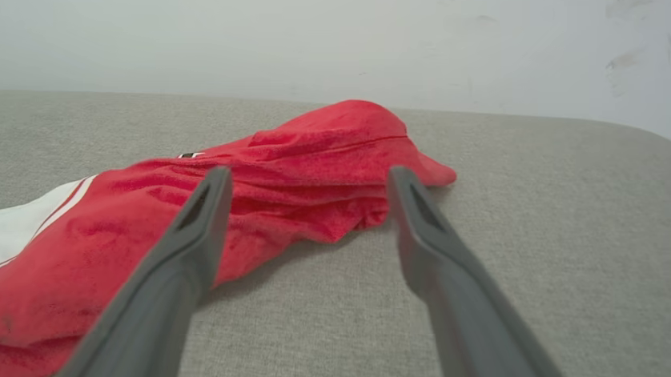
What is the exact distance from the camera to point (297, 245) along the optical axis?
0.854ft

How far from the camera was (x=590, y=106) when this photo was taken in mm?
599

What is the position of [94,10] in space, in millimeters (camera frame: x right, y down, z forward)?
(-377, -280, 562)

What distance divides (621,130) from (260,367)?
46.0cm

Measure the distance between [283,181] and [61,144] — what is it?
265mm

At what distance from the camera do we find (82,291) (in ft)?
0.614

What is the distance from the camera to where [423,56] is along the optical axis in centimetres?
57.2

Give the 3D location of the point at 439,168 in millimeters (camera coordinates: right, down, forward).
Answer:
(77, -16, 298)

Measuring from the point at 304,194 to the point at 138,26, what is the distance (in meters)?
0.514

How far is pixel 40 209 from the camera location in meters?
0.253

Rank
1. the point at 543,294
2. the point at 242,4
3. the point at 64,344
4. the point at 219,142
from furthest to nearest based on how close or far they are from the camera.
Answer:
the point at 242,4 → the point at 219,142 → the point at 543,294 → the point at 64,344

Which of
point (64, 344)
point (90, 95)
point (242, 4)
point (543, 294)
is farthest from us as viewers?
point (242, 4)

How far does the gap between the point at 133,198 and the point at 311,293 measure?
0.115 m

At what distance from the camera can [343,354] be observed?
21.0 cm

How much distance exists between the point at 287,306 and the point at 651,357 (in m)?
0.196

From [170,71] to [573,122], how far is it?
1.899 feet

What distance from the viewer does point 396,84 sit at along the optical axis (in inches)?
23.65

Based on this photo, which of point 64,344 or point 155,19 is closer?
point 64,344

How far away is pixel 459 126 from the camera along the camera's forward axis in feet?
1.374

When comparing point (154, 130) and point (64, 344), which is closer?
point (64, 344)

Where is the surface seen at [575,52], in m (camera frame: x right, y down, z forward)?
(0.337, -0.192, 0.554)

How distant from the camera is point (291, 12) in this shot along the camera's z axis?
54.7 cm

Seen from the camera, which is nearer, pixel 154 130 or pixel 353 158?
pixel 353 158
